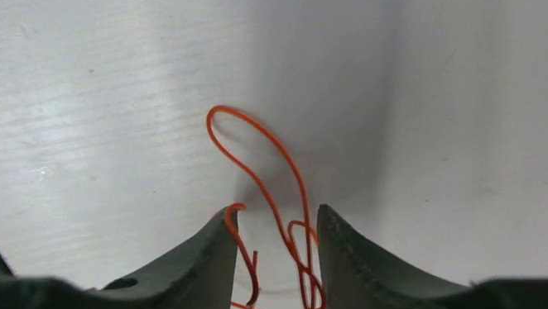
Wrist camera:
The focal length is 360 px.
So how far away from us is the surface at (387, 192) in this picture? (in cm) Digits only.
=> 15.1
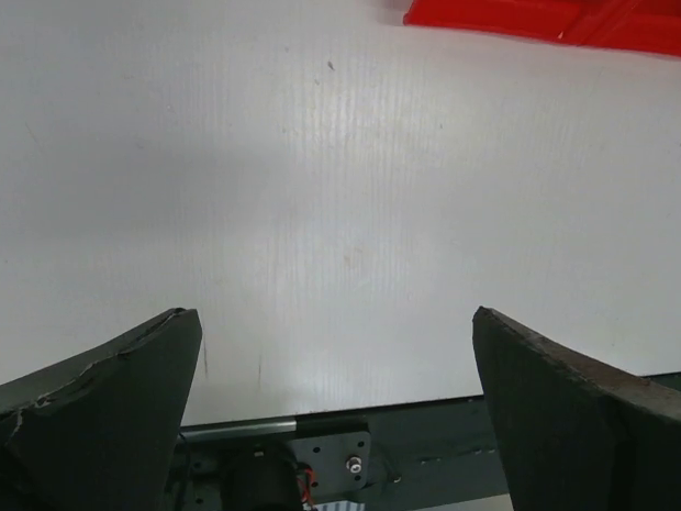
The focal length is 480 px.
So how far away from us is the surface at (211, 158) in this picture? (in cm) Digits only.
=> 31.0
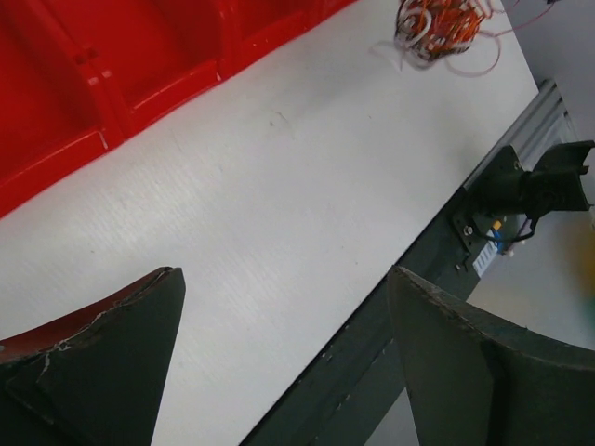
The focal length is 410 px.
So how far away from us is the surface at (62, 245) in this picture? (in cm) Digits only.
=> 32.6
